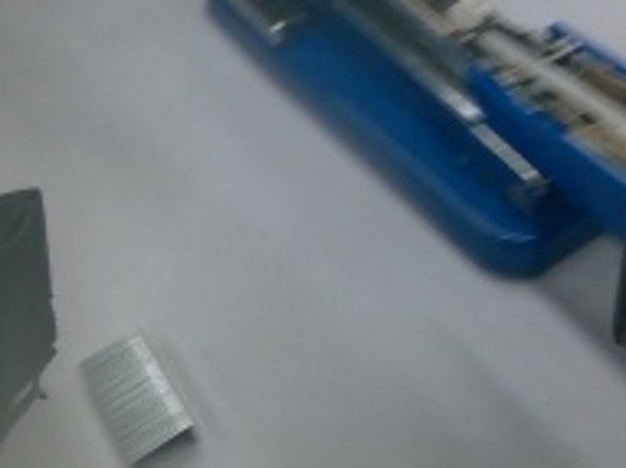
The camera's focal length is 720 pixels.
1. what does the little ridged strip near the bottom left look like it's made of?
shiny silver metal
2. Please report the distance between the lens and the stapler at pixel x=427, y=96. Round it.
About 0.16 m from the camera.
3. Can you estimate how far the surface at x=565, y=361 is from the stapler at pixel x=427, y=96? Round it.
Around 0.06 m.
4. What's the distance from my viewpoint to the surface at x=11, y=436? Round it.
Approximately 0.14 m.
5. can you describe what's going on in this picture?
a blue stapler lies opened up near the top right of a plain pale surface, with its metal inner parts showing. a small strip of staples sits by itself toward the bottom left, and a dark grey shape pokes in at the left edge. the whole shot is a bit blurry.
